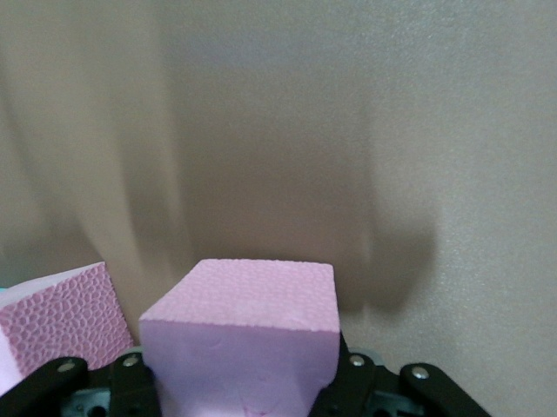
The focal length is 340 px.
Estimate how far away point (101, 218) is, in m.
0.18
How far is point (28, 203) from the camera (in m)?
0.19
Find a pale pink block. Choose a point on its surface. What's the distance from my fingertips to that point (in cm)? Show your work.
Where the fingertips would meet: at (260, 339), depth: about 16.4 cm
Pale pink block: at (240, 340), depth: about 9.6 cm
Ahead = object depth - fingertip depth = 9.6 - 16.4 = -6.8 cm
Right of the fingertips: about -0.1 cm
Down from the fingertips: about -2.6 cm
Straight-line distance = sqrt(ahead^2 + right^2 + down^2) = sqrt((-6.8)^2 + (-0.1)^2 + (-2.6)^2) = 7.3 cm
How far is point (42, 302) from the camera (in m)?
0.15
